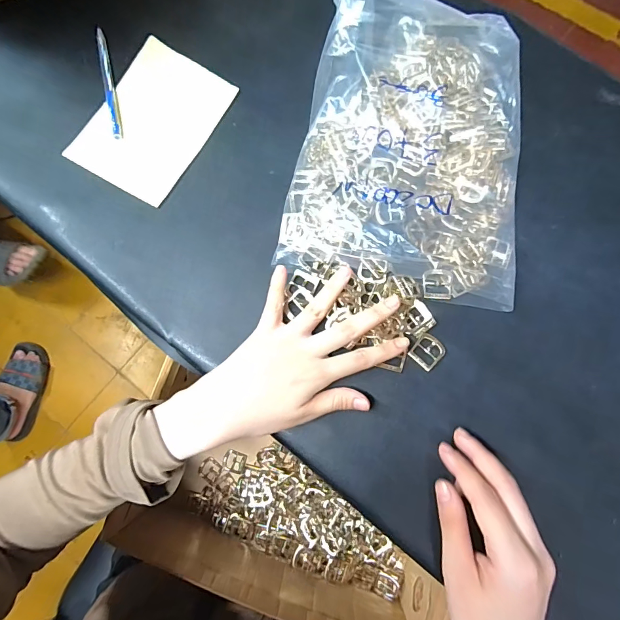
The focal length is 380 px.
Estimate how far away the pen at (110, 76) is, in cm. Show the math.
Edge pixels: (100, 27), (118, 139)
Physical size across the view ~ 11.6 cm
Size in pixels = sqrt((118 - 100)**2 + (139 - 27)**2) = 113 px
Distance from the camera = focal length * physical size / size in pixels = 380 * 11.6 / 113 = 39.0 cm
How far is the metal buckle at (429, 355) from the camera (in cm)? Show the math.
Edge pixels: (416, 338), (441, 360)
Physical size across the view ~ 2.8 cm
Size in pixels = sqrt((441 - 416)**2 + (360 - 338)**2) = 33 px
Distance from the camera = focal length * physical size / size in pixels = 380 * 2.8 / 33 = 32.2 cm
